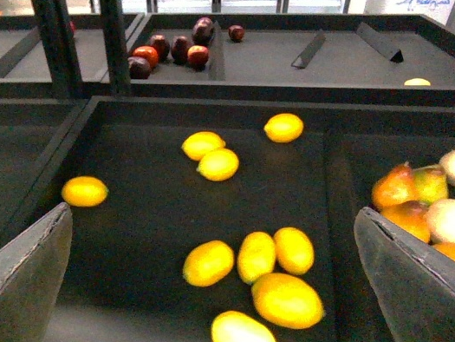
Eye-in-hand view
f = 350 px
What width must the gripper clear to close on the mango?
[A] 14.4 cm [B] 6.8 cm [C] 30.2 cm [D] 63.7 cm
[B]
